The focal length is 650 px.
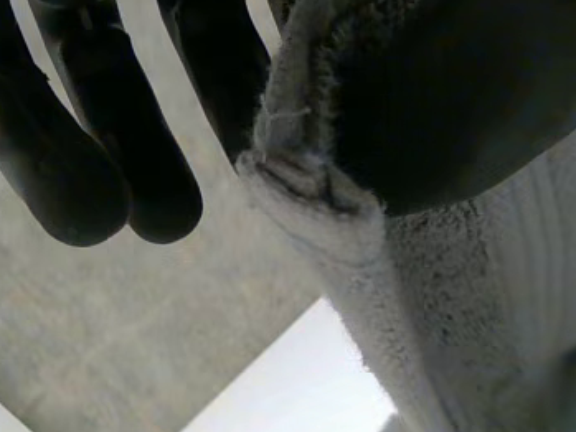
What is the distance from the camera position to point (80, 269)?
685 millimetres

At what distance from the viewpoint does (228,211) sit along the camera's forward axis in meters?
0.71

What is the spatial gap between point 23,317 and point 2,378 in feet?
0.23

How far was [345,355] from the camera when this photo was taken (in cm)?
56.9

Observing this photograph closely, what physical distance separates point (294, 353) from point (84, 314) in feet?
0.76

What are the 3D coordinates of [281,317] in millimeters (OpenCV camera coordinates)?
(-8, 116, 735)

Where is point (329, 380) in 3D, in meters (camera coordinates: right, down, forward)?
(0.035, 0.142, 0.554)

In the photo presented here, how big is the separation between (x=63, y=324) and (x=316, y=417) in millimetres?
317

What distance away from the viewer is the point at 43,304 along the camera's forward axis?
26.76 inches

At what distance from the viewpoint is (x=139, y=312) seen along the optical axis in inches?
27.63

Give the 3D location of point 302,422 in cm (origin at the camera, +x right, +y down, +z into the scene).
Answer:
(1.2, 17.1, 52.7)

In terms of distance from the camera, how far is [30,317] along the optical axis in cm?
67.8

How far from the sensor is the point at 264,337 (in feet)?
2.40

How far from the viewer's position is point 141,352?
70.5 cm

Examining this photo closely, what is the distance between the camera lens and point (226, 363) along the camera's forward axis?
0.73 meters
